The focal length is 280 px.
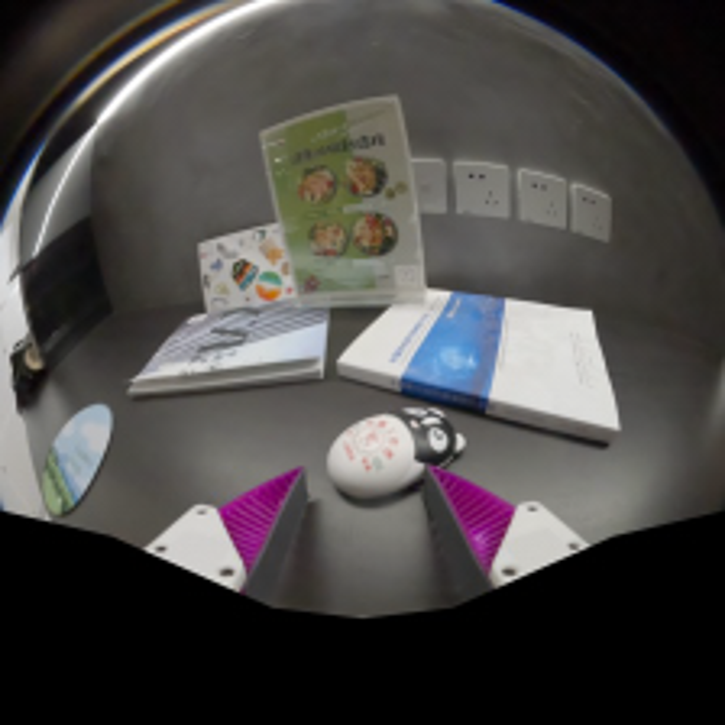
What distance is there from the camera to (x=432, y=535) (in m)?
0.158

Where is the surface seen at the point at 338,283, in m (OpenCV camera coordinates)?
(-0.038, -0.121, 0.424)

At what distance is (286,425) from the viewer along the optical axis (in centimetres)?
25.8

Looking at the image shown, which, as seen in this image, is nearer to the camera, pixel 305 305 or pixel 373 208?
pixel 373 208

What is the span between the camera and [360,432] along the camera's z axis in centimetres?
18.0

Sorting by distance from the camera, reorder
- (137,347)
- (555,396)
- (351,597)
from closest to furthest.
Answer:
(351,597)
(555,396)
(137,347)

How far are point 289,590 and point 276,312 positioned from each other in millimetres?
404

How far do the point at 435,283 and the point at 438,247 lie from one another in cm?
6.3

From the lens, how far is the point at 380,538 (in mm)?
161

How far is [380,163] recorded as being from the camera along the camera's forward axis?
30.3 cm

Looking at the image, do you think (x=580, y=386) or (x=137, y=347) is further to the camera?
(x=137, y=347)

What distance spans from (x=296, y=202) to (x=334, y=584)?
1.463 ft

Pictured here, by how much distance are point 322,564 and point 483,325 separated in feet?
1.009

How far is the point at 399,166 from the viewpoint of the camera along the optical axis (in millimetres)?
300

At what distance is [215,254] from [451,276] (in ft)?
1.462

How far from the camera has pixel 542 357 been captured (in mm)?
264

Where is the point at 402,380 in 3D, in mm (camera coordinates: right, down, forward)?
(38, 18, 269)

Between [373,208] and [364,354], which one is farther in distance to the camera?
[373,208]

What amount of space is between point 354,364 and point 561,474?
227 millimetres

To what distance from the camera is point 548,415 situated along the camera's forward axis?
207 mm

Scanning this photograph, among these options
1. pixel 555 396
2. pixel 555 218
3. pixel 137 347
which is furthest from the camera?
pixel 137 347

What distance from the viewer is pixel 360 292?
1.378 ft

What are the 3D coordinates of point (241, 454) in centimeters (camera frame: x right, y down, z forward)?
(-11.1, 8.4, 23.1)
